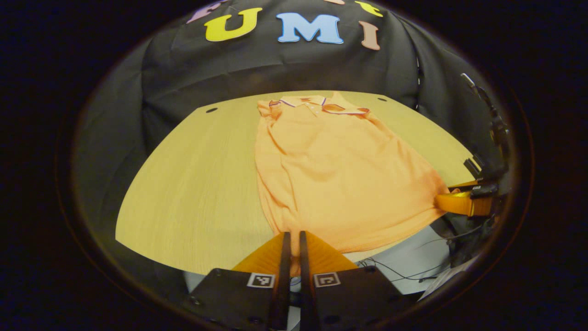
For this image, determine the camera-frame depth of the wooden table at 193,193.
20 cm
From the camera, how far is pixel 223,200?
19 cm
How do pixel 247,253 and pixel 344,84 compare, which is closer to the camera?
pixel 247,253
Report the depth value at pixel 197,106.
70 cm
